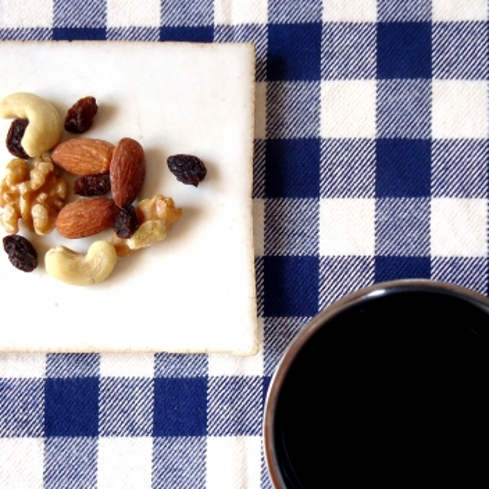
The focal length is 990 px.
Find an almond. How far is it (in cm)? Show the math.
Location: (127, 171)
Edges: (122, 204), (131, 139)
Size in pixels = sqrt((131 - 122)^2 + (204 - 139)^2) = 66 px
True size ≈ 2.1 cm
Distance = focal length * true size / size in pixels = 990 * 2.1 / 66 = 31.5 cm
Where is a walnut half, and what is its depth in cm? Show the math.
Location: (31, 195)
Edges: (17, 232), (43, 156)
Size in pixels = sqrt((43 - 17)^2 + (232 - 156)^2) = 80 px
True size ≈ 2.6 cm
Distance = focal length * true size / size in pixels = 990 * 2.6 / 80 = 32.2 cm
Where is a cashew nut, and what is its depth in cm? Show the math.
Location: (82, 263)
Edges: (46, 267), (117, 260)
Size in pixels = sqrt((117 - 46)^2 + (267 - 260)^2) = 71 px
True size ≈ 2.3 cm
Distance = focal length * true size / size in pixels = 990 * 2.3 / 71 = 32.1 cm
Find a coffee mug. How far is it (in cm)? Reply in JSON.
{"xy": [439, 431], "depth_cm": 28.8}
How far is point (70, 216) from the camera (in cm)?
31.8
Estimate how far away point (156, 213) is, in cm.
31.6
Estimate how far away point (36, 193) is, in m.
0.32
